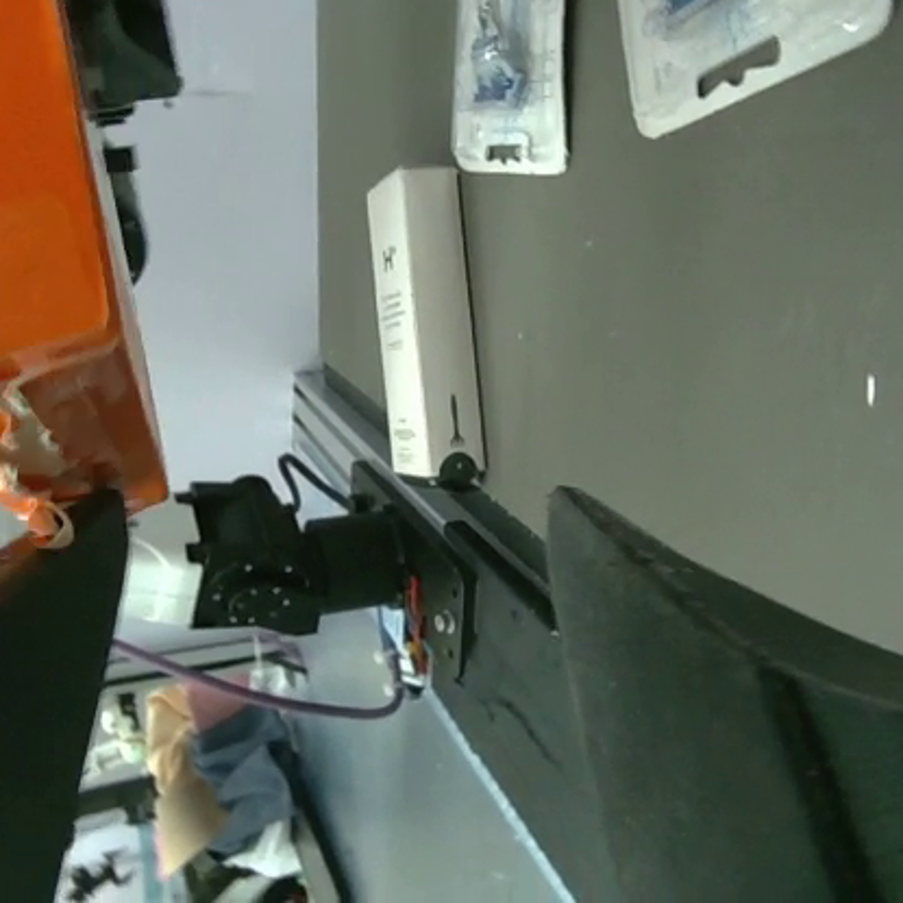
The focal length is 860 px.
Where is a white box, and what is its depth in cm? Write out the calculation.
Position in the image: (414, 205)
Endpoints: (410, 167), (440, 483)
Size in pixels = sqrt((440 - 410)^2 + (483 - 167)^2) = 317 px
Actual size: about 16.7 cm
Depth = focal length * actual size / size in pixels = 860 * 16.7 / 317 = 45.3 cm
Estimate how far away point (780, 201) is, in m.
0.255
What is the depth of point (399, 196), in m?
0.452
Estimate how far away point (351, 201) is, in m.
0.633
